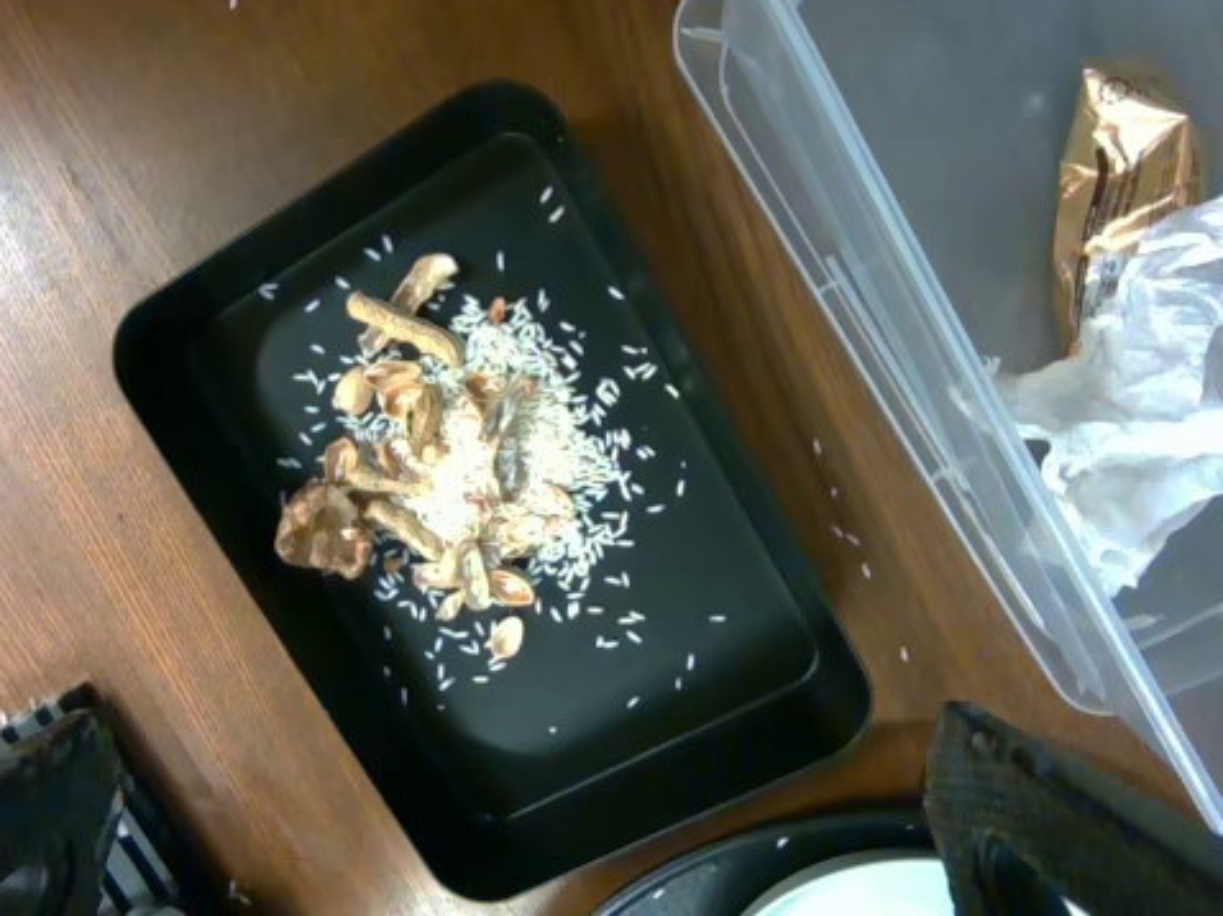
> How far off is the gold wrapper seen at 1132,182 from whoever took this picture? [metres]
I'd say 0.27 m.
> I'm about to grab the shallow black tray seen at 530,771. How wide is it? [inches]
8 in wide.
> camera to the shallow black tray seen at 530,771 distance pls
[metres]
That's 0.36 m.
